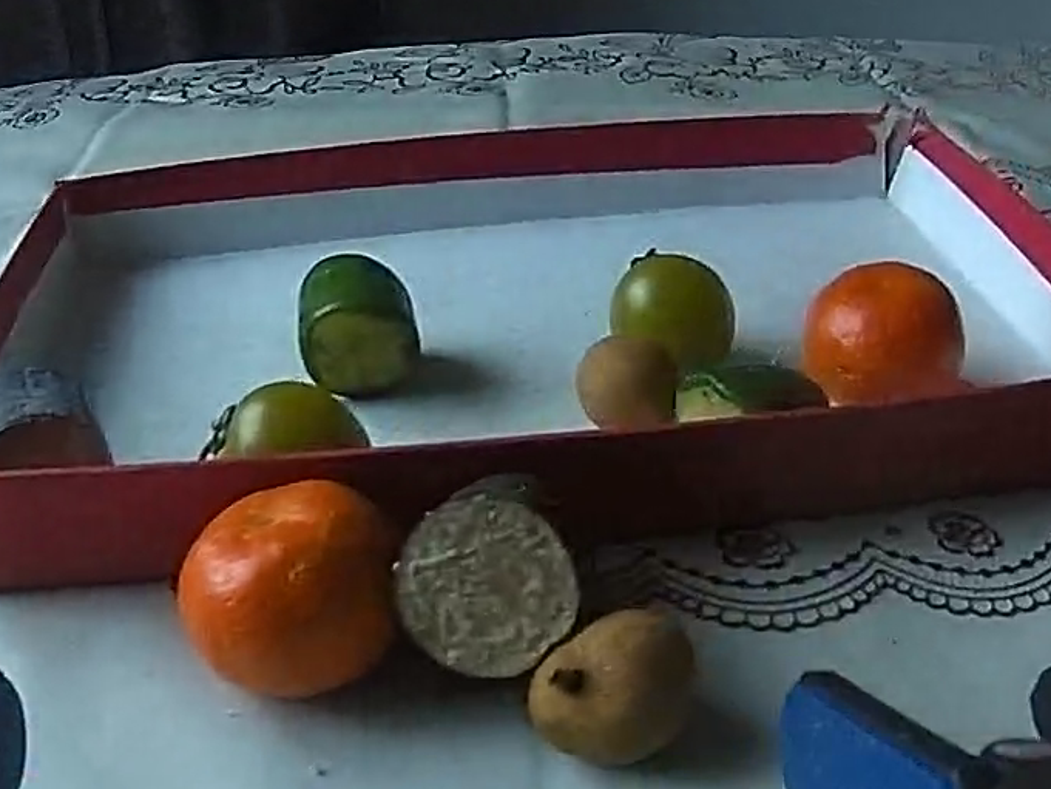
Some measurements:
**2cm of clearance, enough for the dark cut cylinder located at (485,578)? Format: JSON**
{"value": false}

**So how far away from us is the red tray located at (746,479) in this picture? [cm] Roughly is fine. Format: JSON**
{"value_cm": 25}

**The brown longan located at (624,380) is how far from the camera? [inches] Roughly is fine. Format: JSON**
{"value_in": 11}

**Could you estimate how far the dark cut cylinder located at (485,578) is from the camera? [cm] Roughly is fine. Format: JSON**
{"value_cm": 21}

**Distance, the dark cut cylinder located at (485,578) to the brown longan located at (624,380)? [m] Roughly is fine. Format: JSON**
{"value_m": 0.09}

